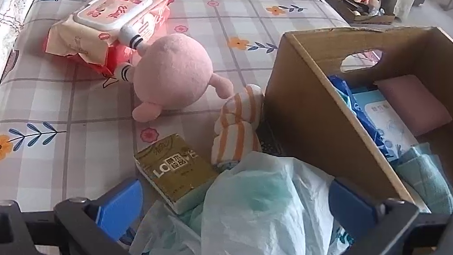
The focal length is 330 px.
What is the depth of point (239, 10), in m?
0.563
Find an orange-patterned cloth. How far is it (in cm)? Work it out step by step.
Pixel: (236, 137)
Opposite edges: (215, 123), (257, 126)
Size in the image = √((257 − 215)² + (126 − 123)²) = 42 px
True size ≈ 4.2 cm
Depth = focal length × true size ÷ size in the image = 330 × 4.2 ÷ 42 = 33.0 cm
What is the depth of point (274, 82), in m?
0.354
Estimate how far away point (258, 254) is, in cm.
17.5
